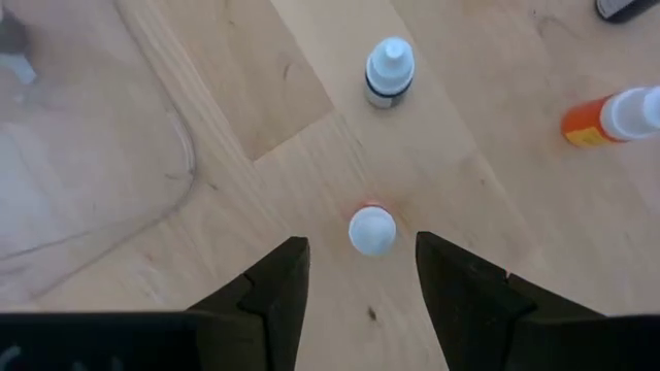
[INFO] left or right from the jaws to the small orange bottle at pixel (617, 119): right
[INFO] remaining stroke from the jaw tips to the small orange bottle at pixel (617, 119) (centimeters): 2.0
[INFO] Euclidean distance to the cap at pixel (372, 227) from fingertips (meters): 0.007
